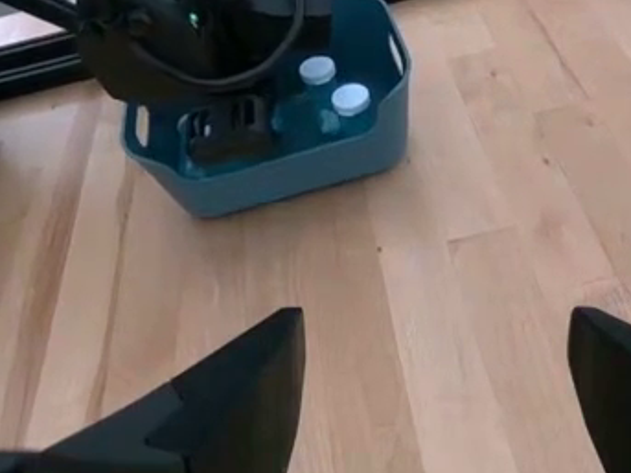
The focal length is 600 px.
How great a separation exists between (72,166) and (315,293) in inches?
10.98

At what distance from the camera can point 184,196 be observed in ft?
1.396

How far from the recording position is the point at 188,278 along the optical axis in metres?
0.429

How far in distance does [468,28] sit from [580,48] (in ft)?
0.346

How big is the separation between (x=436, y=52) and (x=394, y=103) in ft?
0.532

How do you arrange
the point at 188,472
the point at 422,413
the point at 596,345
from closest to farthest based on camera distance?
1. the point at 188,472
2. the point at 596,345
3. the point at 422,413

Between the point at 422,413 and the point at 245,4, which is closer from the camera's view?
the point at 422,413

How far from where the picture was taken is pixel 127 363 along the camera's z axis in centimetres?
39.8

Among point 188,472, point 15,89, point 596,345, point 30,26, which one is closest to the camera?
point 188,472

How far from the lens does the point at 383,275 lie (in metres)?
0.389

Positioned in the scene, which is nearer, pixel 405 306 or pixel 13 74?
pixel 405 306

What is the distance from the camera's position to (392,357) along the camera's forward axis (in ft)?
1.151

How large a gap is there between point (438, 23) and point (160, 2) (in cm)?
33.3

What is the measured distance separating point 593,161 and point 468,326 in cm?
16.0

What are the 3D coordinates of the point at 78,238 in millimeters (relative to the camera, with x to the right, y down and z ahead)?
(-183, 1, 485)

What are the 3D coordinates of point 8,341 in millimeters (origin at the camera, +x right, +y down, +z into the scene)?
(-211, 72, 435)

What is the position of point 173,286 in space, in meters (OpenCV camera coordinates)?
(-0.097, 0.035, 0.429)

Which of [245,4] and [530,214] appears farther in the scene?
[530,214]

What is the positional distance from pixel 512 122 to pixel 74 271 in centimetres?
35.0

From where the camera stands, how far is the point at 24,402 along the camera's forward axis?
1.309 ft

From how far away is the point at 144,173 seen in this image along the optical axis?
514 mm

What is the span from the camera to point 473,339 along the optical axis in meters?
0.344

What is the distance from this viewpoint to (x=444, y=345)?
0.347 metres
